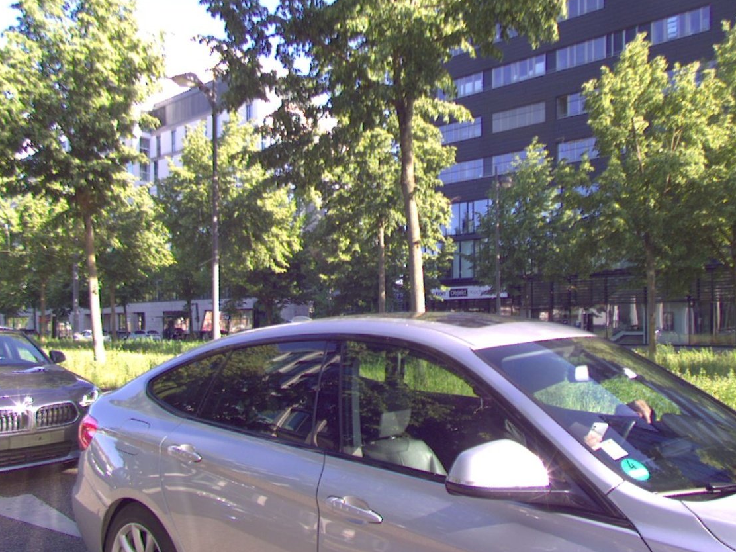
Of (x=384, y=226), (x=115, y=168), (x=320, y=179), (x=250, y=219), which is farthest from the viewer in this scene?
(x=250, y=219)

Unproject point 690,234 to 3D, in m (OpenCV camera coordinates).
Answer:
(13.45, -1.65, 27.88)

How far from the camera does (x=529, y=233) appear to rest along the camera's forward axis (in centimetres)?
3234

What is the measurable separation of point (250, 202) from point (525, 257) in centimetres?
1321

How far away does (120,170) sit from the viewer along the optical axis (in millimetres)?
15695

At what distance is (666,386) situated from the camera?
280 cm

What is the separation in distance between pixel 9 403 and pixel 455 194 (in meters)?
48.6

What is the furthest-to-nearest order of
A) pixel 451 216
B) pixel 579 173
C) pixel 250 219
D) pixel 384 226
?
1. pixel 250 219
2. pixel 451 216
3. pixel 384 226
4. pixel 579 173

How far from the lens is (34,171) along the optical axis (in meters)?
16.5

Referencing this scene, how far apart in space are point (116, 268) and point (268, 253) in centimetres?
930

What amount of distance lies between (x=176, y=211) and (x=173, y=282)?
1966 centimetres

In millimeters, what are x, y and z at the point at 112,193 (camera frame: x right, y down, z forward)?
(-6395, -1985, 16592)

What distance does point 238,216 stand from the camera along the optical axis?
29.3m

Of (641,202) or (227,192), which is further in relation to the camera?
(227,192)

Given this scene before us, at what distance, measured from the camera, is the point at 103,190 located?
622 inches

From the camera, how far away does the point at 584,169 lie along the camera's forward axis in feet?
61.4

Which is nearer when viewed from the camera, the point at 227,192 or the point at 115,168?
the point at 115,168

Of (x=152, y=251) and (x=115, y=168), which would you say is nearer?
(x=115, y=168)

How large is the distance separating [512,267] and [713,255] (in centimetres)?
912

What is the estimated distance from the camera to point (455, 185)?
173 ft

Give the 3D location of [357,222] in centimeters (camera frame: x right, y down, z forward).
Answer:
(-42, -197, 2562)

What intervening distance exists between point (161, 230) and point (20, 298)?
1621 inches

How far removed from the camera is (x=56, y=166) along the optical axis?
607 inches
